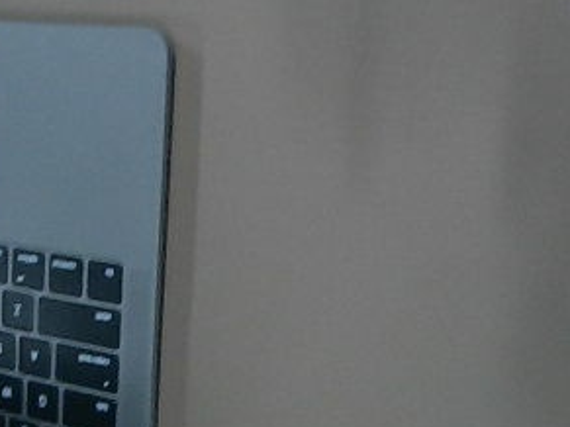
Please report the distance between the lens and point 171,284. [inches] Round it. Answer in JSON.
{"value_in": 14}
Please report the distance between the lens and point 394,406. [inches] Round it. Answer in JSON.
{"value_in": 13}
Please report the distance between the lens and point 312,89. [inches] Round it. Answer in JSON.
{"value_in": 13}
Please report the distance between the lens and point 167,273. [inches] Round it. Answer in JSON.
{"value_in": 14}
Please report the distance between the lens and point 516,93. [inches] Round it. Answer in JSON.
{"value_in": 12}
